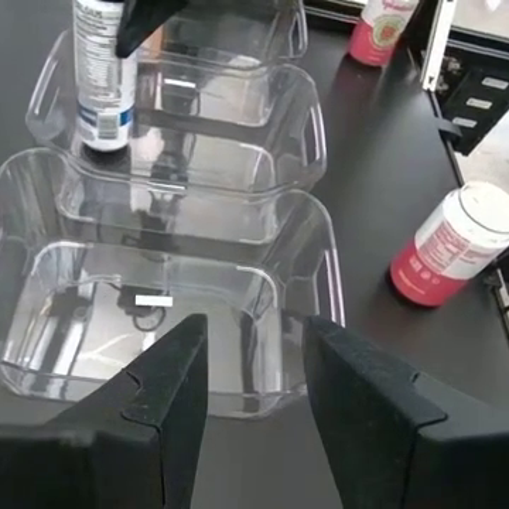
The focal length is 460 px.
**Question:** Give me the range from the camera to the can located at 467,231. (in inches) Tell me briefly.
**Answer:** The distance from the camera to the can located at 467,231 is 14.6 in.

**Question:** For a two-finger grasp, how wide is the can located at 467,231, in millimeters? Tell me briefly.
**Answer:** A gripper closing on the can located at 467,231 needs an opening of about 63 mm.

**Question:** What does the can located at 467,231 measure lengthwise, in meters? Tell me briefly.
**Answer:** The actual length of the can located at 467,231 is close to 0.125 m.

